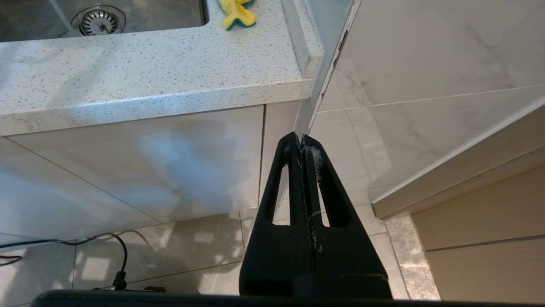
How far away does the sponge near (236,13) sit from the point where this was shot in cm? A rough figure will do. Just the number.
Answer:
31
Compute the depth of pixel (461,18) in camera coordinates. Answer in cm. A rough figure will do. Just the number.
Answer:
24
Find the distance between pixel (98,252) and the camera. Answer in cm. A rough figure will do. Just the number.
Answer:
99
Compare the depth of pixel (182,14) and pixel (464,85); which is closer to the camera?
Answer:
pixel (464,85)
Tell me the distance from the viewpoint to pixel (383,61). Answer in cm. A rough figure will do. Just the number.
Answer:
27
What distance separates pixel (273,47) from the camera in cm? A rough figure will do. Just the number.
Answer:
31
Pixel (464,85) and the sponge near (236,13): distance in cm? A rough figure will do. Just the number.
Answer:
29
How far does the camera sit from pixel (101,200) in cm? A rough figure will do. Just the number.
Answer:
63
